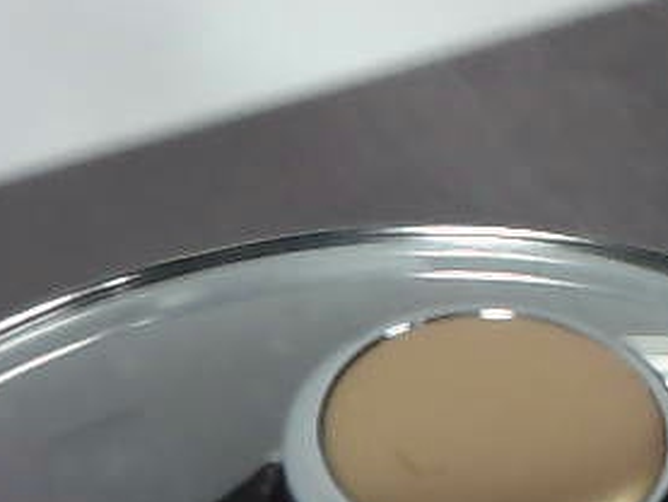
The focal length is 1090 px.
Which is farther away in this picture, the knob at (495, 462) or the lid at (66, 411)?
The lid
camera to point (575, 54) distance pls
~80 centimeters
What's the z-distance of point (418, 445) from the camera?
~11 centimeters
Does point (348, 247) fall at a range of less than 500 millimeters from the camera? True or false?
True
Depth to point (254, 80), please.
~76 centimeters
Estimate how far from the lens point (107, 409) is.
~19 centimeters
